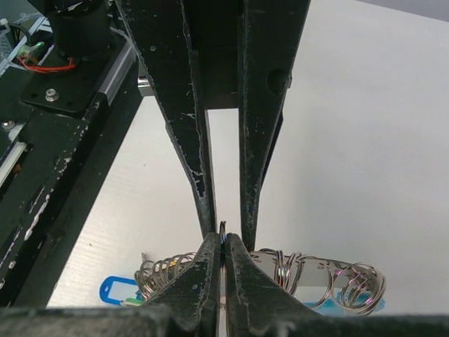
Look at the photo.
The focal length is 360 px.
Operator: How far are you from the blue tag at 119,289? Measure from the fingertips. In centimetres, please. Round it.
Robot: 19 centimetres, roughly.
